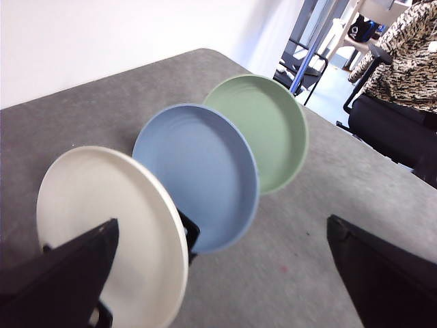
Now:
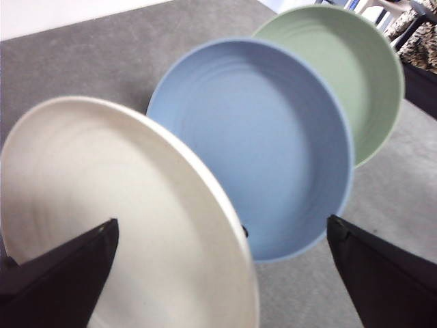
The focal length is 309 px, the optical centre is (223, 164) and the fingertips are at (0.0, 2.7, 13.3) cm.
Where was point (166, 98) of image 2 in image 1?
[146, 141]
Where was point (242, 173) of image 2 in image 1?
[196, 191]
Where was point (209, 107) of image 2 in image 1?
[175, 146]
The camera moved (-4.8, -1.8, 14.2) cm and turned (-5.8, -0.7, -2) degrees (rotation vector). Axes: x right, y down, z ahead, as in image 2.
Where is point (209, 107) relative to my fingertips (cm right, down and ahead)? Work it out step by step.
Match in image 1: (175, 146)
Lens distortion: small
Corrected for the turn = (175, 146) rotated by (5.8, 0.7, 2) degrees = (180, 113)
Disparity in x = 180 - 209 = -29 px
Pixels from centre = 180 - 223 = -43 px
Depth = (focal length · move right - pixels from centre · move ahead) / disparity = (309 · (-4.8) - (-43) · 14.2) / (-29) = (-1483.2 - (-610.6)) / (-29) = -872.6 / (-29) = 30.1 cm
Right of the camera = (x - centre x) · depth / focal length = (209 - 223) · 30.1 / 309 = -1.4 cm
Down from the camera = (y - centre y) · depth / focal length = (107 - 164) · 30.1 / 309 = -5.6 cm
From the fingertips = (right, down, depth) - fingertips = (-1.4, -5.6, 30.1) - (0.0, 2.7, 13.3) = (-1.4, -8.3, 16.8) cm
Between the fingers? no
